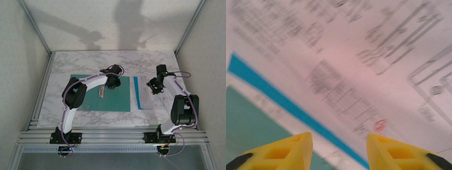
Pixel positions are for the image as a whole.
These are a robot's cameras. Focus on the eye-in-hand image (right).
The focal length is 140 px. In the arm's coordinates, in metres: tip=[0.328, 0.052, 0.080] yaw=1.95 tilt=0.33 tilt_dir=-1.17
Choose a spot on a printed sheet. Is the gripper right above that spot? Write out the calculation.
Printed sheet: at (367, 53)
Where the gripper would land: (360, 93)
Gap right in the image ~ 0.004 m
Gap up in the image ~ 0.045 m
Image right, in the arm's axes = (cos(yaw), sin(yaw)) = (cos(1.95), sin(1.95)) = (-0.370, 0.929)
Image up, in the arm's axes = (-sin(yaw), cos(yaw)) = (-0.929, -0.370)
Move = gap right * image right + gap up * image up = 0.004 * (-0.370, 0.929) + 0.045 * (-0.929, -0.370) = (-0.043, -0.013) m
Target = tip + move = (0.328, 0.052) + (-0.043, -0.013) = (0.285, 0.039) m
Length of the move = sqrt((-0.043)**2 + (-0.013)**2) = 0.045 m
Lined up (within 0.02 m)? 0.045 >= 0.02, so no
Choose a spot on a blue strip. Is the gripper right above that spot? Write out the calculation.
Blue strip: at (279, 102)
Where the gripper would land: (360, 93)
Gap right in the image ~ -0.114 m
Gap up in the image ~ -0.033 m
Image right, in the arm's axes = (cos(yaw), sin(yaw)) = (cos(1.95), sin(1.95)) = (-0.370, 0.929)
Image up, in the arm's axes = (-sin(yaw), cos(yaw)) = (-0.929, -0.370)
Move = gap right * image right + gap up * image up = -0.114 * (-0.370, 0.929) + (-0.033) * (-0.929, -0.370) = (0.073, -0.094) m
Target = tip + move = (0.328, 0.052) + (0.073, -0.094) = (0.401, -0.042) m
Length of the move = sqrt(0.073**2 + (-0.094)**2) = 0.119 m
Lined up (within 0.02 m)? 0.119 >= 0.02, so no
